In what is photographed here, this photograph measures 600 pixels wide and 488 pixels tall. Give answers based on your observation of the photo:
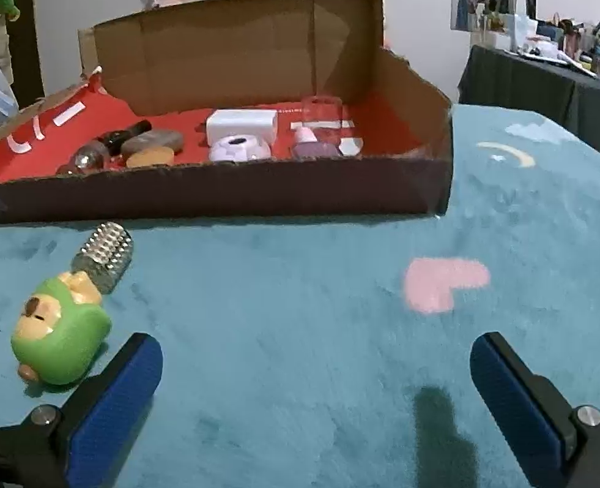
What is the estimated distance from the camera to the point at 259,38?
0.39 m

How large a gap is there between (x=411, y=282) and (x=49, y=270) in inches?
8.05

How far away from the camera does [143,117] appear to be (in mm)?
437

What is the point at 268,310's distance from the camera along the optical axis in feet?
0.54

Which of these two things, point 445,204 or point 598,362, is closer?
point 598,362

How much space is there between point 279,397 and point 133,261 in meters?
0.12

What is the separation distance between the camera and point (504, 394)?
0.272ft

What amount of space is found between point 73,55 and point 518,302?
5.726 ft

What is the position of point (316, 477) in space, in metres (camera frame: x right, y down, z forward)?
(0.004, 0.073, 0.101)

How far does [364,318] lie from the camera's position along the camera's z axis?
15.8 centimetres

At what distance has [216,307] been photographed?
0.547ft

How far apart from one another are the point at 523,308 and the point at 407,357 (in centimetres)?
6.6

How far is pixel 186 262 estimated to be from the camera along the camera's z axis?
19.4 cm

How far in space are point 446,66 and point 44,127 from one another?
1.42 m

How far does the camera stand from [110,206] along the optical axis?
0.22m

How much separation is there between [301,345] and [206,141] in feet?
0.81

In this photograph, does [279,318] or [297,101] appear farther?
[297,101]

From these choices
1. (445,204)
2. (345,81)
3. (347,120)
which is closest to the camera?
(445,204)

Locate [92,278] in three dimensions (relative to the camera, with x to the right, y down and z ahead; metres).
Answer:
(-0.104, 0.018, 0.168)

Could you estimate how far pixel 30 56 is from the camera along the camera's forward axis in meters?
1.16

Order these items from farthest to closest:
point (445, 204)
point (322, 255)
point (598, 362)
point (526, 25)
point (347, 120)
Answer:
point (526, 25), point (347, 120), point (445, 204), point (322, 255), point (598, 362)

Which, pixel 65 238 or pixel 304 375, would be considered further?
pixel 65 238

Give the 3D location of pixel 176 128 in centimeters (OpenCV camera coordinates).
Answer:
(-13.6, -12.5, 38.2)
